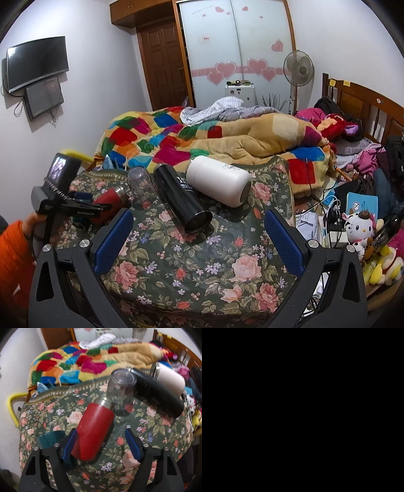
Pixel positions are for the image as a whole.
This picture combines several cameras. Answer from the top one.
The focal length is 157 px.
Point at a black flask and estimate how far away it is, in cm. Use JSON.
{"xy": [182, 199], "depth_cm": 30.1}
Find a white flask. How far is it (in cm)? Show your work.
Position in the image: (217, 184)
Edges: (211, 198), (224, 163)
Size in the image = √((224 - 211)² + (198 - 163)²) = 37 px
True size ≈ 8.0 cm
Distance from the camera = focal length × true size / size in the image = 157 × 8.0 / 37 = 33.9 cm
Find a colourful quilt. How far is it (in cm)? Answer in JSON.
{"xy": [202, 141], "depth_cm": 76.9}
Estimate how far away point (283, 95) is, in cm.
178.1
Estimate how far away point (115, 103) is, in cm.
188.8
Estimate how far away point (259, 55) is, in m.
1.55
